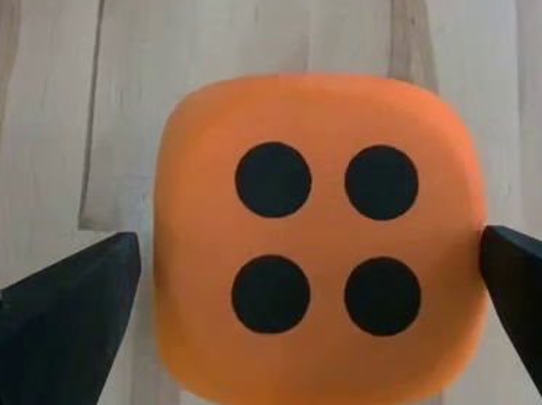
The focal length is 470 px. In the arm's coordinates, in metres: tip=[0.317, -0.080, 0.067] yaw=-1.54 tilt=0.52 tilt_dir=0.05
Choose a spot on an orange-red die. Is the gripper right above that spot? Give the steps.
Orange-red die: at (318, 224)
Where the gripper would land: (321, 256)
Gap right in the image ≈ -0.001 m
Gap up in the image ≈ 0.007 m
Image right, in the arm's axes = (cos(yaw), sin(yaw)) = (cos(-1.54), sin(-1.54)) = (0.031, -1.000)
Image up, in the arm's axes = (-sin(yaw), cos(yaw)) = (1.000, 0.031)
Move = gap right × image right + gap up × image up = -0.001 × (0.031, -1.000) + 0.007 × (1.000, 0.031) = (0.007, 0.001) m
Goal = tip + move = (0.317, -0.080) + (0.007, 0.001) = (0.324, -0.079) m
Distance to move = √(0.007² + 0.001²) = 0.007 m
Lined up (within 0.02 m)? 0.007 < 0.02, so yes
